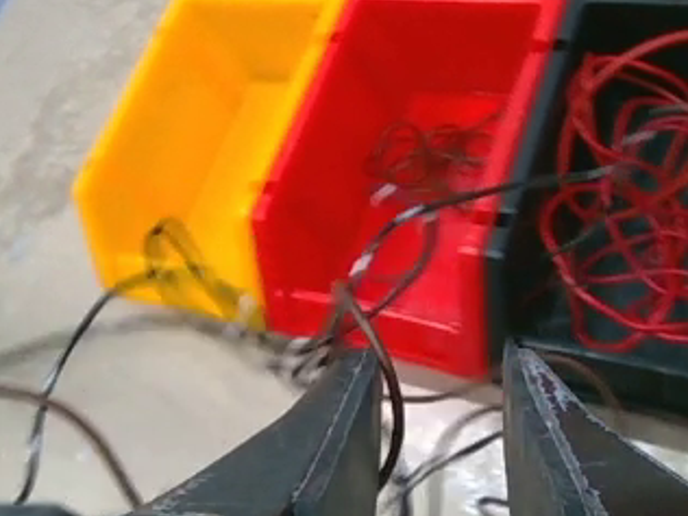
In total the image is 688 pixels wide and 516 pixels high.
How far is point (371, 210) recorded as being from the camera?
0.475 m

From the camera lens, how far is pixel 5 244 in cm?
60.9

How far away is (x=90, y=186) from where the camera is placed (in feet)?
1.563

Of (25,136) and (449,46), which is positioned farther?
(25,136)

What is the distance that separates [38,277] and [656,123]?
40.3 centimetres

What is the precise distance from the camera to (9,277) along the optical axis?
59.2 cm

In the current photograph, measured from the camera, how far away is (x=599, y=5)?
0.374 meters

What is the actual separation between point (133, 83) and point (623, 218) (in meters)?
0.278

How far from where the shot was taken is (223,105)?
54.6 cm

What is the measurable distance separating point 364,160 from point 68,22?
34.6 centimetres

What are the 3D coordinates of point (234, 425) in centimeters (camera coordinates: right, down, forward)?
(-5.7, 8.8, 46.1)

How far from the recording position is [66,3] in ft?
2.331

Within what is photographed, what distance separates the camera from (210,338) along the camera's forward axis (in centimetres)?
49.3

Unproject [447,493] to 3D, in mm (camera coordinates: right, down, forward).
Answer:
(48, 108, 390)

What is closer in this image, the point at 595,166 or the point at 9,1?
the point at 595,166

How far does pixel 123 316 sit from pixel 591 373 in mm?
299

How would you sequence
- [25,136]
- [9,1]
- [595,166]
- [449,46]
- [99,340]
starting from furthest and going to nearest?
[9,1] > [25,136] > [99,340] > [449,46] > [595,166]

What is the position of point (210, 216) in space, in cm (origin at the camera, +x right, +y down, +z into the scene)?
(-7.9, -2.5, 52.9)

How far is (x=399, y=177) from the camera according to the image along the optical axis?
474 mm

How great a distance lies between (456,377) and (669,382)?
116 millimetres

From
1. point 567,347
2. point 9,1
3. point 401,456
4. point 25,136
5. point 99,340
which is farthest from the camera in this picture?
point 9,1

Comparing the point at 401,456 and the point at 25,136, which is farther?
the point at 25,136

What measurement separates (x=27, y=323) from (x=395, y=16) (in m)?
0.305
